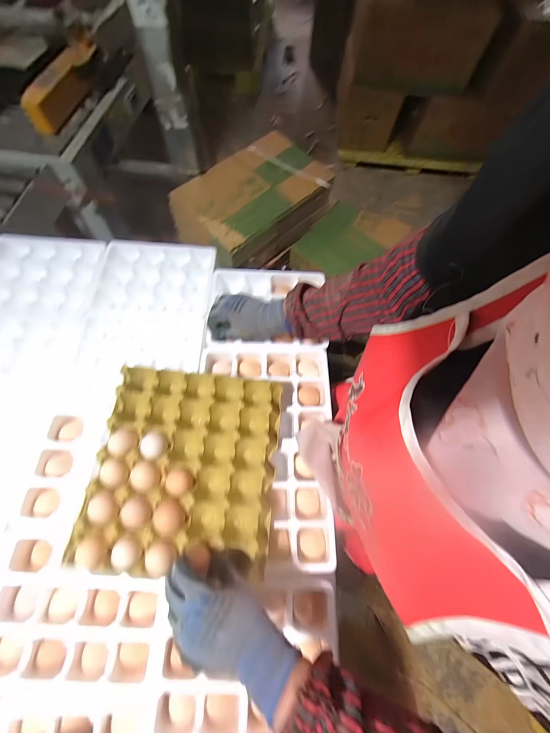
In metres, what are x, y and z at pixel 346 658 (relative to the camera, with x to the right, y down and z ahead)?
(0.266, 1.074, 1.107)

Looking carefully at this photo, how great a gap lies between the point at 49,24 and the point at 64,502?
157.6cm

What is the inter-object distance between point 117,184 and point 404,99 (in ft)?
5.39

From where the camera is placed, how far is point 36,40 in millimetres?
1101

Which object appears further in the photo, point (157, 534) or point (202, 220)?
point (202, 220)

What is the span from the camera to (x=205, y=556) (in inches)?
16.66

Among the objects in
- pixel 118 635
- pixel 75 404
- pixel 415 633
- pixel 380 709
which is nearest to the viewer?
pixel 415 633

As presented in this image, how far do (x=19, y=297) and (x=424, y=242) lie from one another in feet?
2.51

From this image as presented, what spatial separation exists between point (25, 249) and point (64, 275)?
134 mm

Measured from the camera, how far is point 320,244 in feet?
3.07

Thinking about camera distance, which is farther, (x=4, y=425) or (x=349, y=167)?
(x=349, y=167)

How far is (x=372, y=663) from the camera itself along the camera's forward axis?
1114 mm

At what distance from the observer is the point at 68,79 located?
1033 millimetres

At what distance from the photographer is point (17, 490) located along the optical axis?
0.47 meters

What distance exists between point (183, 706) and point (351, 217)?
4.018 ft

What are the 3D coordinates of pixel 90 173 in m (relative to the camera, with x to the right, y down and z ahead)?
(-0.650, -0.684, 1.046)

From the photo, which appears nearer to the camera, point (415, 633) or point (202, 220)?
point (415, 633)

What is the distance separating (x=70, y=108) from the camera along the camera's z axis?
1064mm

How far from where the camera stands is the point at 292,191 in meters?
0.90

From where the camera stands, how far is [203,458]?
1.554 ft

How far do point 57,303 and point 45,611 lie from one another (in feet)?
1.77

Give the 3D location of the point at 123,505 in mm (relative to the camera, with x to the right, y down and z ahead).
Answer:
(-224, 204, 439)

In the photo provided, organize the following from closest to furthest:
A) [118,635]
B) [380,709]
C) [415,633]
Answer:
[415,633] < [380,709] < [118,635]
